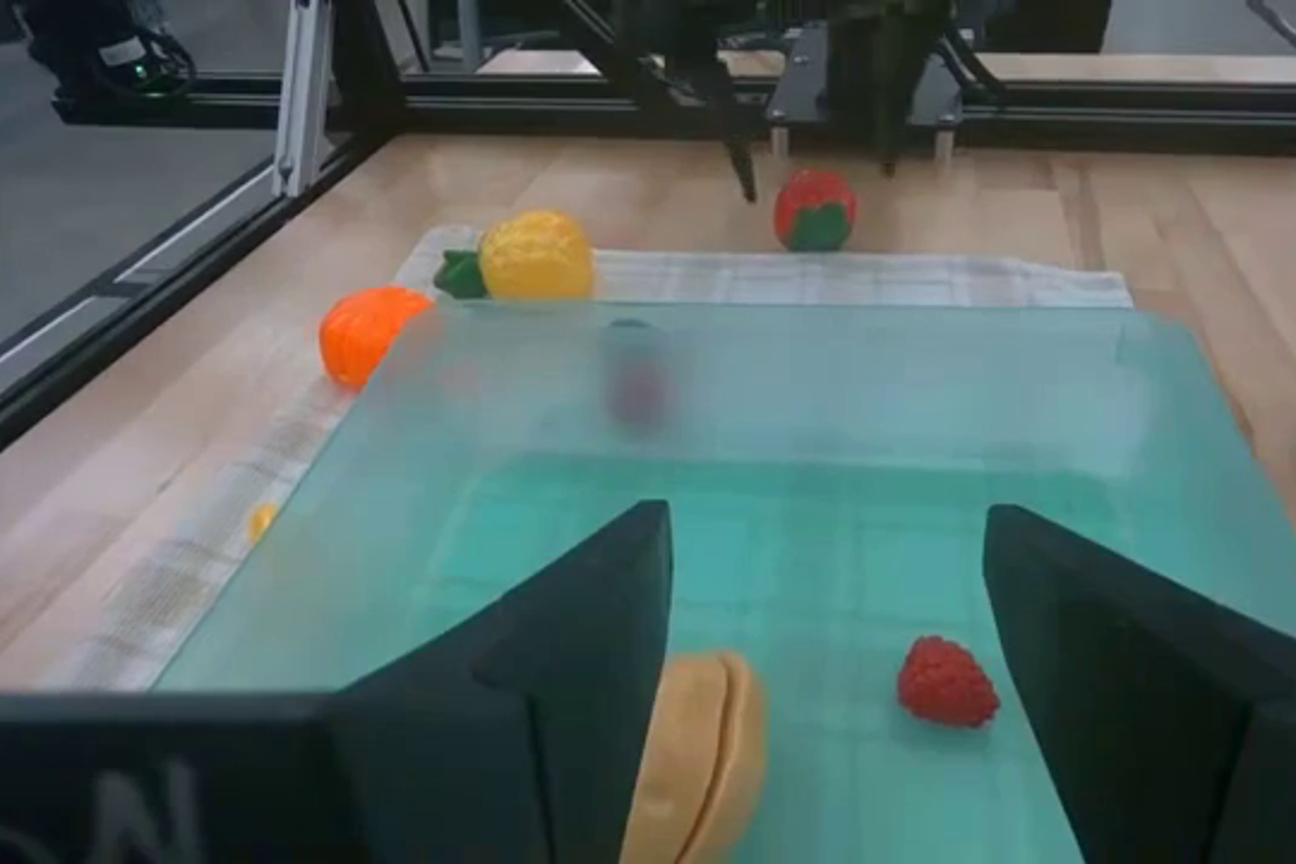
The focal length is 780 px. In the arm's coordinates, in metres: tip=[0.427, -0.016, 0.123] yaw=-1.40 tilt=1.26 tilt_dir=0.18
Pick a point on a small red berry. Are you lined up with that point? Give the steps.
Small red berry: at (946, 685)
Going straight down, the gripper lands: below the image
Gap right in the image ≈ 0.040 m
Gap up in the image ≈ 0.049 m
Image right, in the arm's axes = (cos(yaw), sin(yaw)) = (cos(-1.40), sin(-1.40)) = (0.170, -0.985)
Image up, in the arm's axes = (-sin(yaw), cos(yaw)) = (0.985, 0.170)
Move = gap right · image right + gap up · image up = 0.040 · (0.170, -0.985) + 0.049 · (0.985, 0.170) = (0.055, -0.031) m
Target = tip + move = (0.427, -0.016) + (0.055, -0.031) = (0.482, -0.047) m
Length of the move = √(0.055² + (-0.031)²) = 0.063 m
Lined up (within 0.02 m)? 0.063 ≥ 0.02, so no
